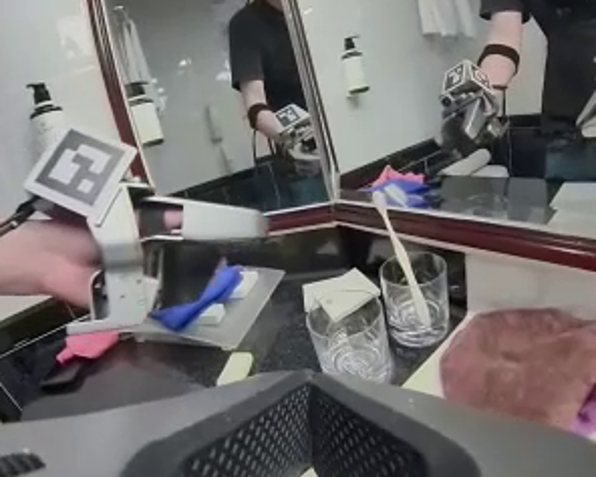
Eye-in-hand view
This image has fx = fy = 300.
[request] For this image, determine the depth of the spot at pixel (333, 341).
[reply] 28.0 centimetres.
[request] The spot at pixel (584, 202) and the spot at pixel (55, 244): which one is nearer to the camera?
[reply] The spot at pixel (55, 244).
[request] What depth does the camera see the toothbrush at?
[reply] 34.9 centimetres.
